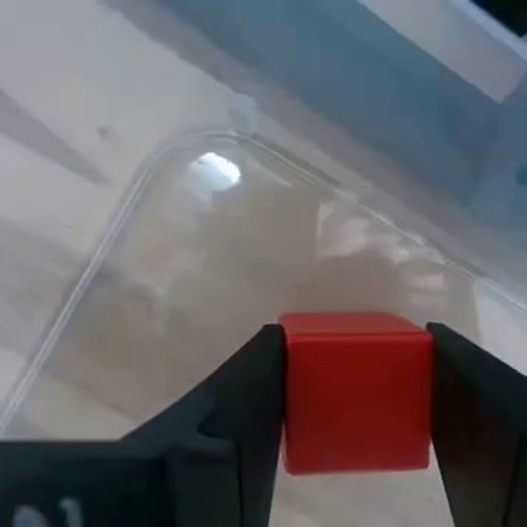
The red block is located 15 mm from the end effector's fingertips.
